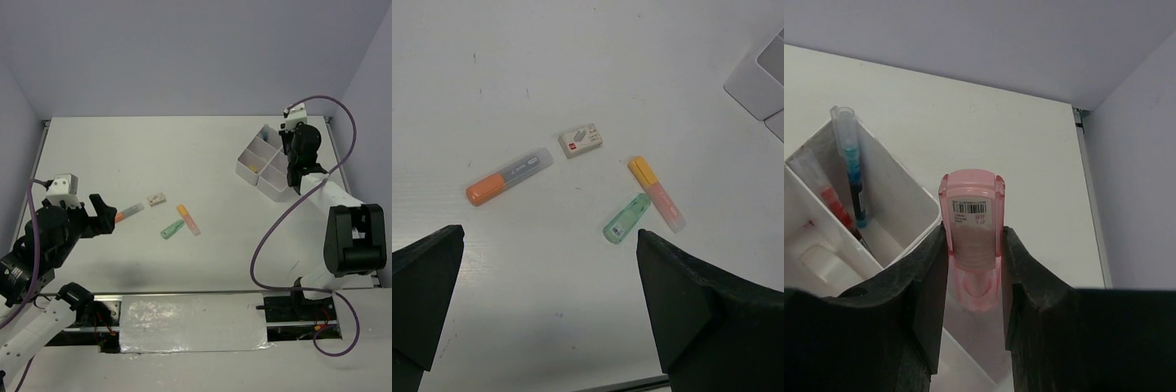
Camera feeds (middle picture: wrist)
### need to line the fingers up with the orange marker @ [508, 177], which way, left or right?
Left

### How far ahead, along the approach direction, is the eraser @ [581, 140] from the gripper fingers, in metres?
0.252m

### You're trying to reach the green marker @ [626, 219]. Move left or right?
Right

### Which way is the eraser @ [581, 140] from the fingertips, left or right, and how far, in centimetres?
3.1cm to the right

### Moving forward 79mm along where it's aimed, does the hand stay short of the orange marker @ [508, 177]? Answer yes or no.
Yes

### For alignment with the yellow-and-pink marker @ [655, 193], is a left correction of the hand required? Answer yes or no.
No

